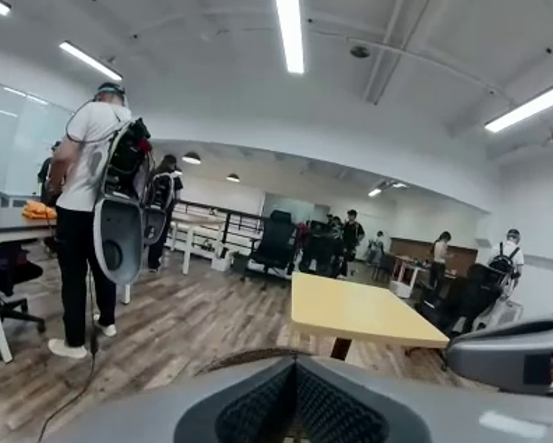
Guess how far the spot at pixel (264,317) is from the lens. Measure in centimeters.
196.6 cm
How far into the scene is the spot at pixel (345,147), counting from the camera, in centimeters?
329.2 cm
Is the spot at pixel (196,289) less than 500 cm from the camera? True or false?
true
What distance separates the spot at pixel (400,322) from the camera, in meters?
0.674 m
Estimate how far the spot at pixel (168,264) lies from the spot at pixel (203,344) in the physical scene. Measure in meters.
1.929 m
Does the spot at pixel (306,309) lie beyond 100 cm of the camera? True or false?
false
